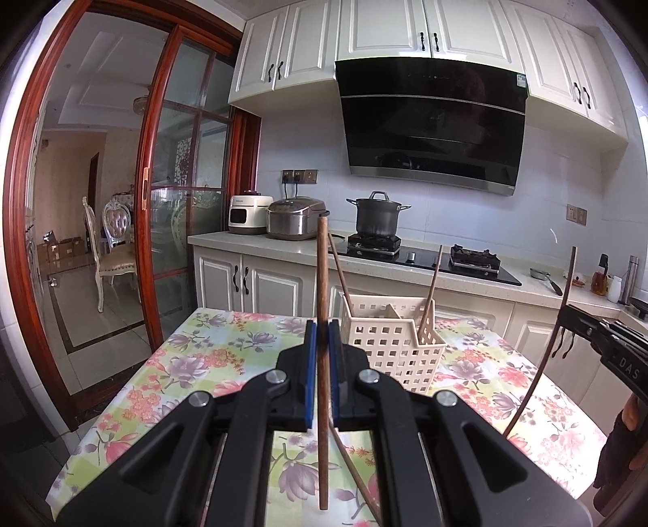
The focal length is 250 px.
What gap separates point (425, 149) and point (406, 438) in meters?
1.270

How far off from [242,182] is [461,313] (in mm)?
1587

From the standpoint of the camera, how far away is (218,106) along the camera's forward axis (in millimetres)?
1340

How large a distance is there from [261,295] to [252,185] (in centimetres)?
93.4

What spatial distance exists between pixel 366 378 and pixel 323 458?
0.084 m

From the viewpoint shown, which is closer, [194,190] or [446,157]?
[446,157]

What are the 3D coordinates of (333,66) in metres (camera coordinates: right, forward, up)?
(0.050, 0.947, 0.991)

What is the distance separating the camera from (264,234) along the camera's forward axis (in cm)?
134.5

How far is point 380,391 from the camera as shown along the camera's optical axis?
67 millimetres

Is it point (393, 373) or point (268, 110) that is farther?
point (268, 110)

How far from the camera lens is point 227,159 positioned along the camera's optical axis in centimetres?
154.4

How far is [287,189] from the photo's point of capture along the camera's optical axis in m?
1.592

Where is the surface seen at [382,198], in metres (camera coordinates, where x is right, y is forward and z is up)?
(0.282, 1.143, 0.327)

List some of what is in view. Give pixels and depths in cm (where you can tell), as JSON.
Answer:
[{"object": "black range hood", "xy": [433, 121], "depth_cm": 93.6}, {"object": "red-framed glass sliding door", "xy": [182, 194]}, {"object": "lidded pot", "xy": [378, 214], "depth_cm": 103.4}, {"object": "black hob", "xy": [429, 259]}]

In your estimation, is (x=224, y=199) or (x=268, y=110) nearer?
(x=268, y=110)

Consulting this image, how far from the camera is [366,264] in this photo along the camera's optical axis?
33.58 inches

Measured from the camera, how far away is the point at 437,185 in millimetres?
1212

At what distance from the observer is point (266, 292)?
1.089 meters
